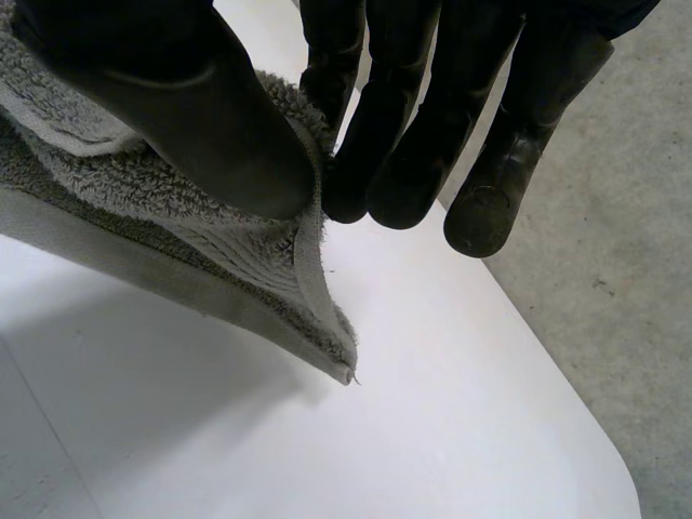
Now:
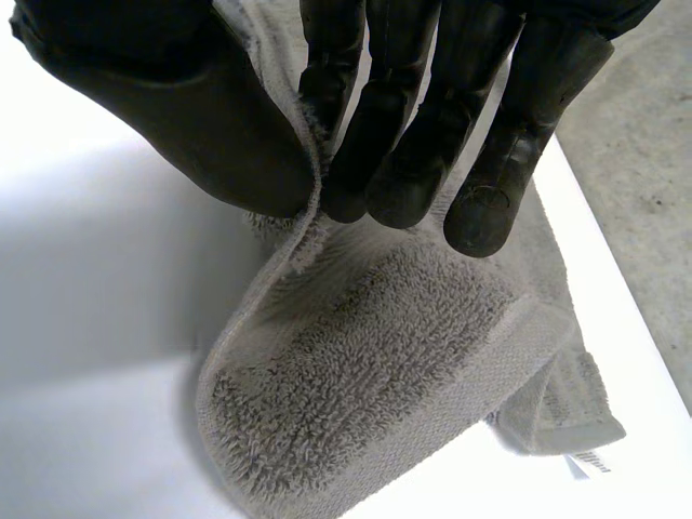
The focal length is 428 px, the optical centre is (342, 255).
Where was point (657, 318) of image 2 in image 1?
[513, 283]
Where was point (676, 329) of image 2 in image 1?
[530, 290]
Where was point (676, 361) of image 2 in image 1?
[537, 320]
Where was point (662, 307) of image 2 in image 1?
[514, 272]
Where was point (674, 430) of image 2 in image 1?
[543, 395]
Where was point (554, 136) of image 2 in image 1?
hidden
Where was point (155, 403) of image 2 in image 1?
out of view
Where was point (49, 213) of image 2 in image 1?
out of view
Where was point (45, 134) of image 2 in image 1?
out of view
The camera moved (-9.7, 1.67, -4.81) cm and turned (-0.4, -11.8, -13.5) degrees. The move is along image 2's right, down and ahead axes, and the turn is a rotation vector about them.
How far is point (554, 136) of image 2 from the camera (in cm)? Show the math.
Same point in image 1: hidden, so can't triangulate
Estimated depth ≈ 64.3 cm
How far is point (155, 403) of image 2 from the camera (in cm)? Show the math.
Same point in image 1: out of view, so can't triangulate
Estimated depth ≈ 13.4 cm
